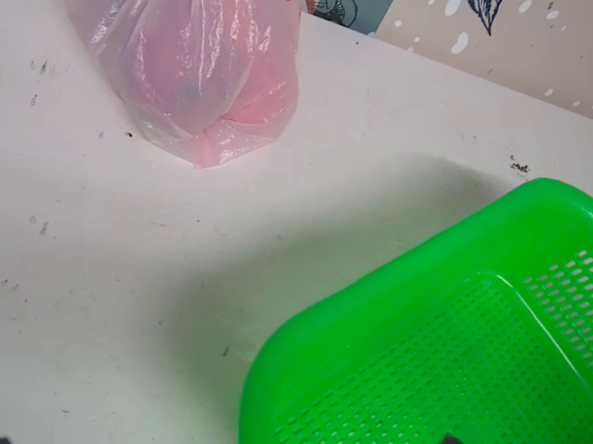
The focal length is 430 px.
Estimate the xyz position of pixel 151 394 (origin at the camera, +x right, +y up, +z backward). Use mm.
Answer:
(-98, -108, -273)

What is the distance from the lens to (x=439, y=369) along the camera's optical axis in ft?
1.238

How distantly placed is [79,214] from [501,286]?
0.390 m

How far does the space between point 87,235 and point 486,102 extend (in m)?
0.532

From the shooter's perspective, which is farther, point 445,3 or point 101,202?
point 445,3

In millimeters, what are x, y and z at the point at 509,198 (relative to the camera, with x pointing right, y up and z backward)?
(157, 17, -361)

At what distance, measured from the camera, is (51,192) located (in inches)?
11.95

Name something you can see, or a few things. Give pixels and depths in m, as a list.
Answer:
- green tray [273,372]: 0.218 m
- fruit [175,82]: 0.311 m
- pink plastic bag [196,35]: 0.304 m

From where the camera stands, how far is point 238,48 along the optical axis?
0.320m

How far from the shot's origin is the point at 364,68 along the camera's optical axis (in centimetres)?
54.6

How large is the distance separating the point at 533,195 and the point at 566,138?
338 millimetres

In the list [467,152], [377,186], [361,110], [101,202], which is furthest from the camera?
[467,152]

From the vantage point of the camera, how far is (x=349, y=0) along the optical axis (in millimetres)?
565

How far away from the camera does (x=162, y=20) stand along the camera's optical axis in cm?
29.9

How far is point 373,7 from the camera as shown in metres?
0.575

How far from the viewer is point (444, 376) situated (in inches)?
14.78

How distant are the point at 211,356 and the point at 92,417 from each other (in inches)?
3.42

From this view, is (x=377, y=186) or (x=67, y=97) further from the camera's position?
(x=377, y=186)
